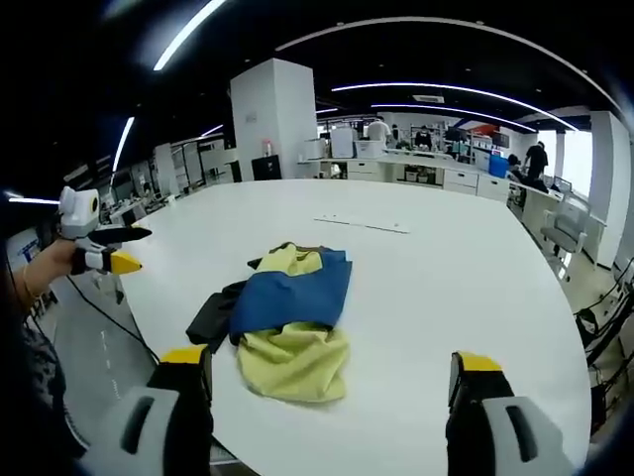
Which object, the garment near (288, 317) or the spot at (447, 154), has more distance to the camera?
spot at (447, 154)
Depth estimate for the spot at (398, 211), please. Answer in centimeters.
67.1
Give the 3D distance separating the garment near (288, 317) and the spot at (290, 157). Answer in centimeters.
296.4
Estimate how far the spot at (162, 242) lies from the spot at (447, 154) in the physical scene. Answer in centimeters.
598.1
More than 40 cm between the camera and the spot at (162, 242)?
Yes.
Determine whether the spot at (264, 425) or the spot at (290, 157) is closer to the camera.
spot at (264, 425)
